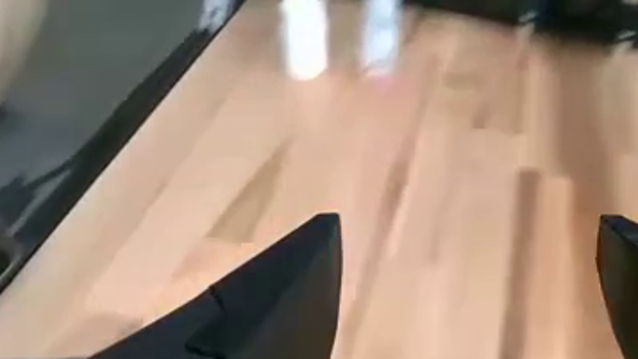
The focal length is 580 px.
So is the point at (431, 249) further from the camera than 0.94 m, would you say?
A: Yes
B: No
B
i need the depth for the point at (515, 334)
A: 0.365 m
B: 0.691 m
A
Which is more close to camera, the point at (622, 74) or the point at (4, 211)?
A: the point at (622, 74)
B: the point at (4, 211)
B
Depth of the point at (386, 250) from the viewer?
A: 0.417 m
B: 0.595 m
A
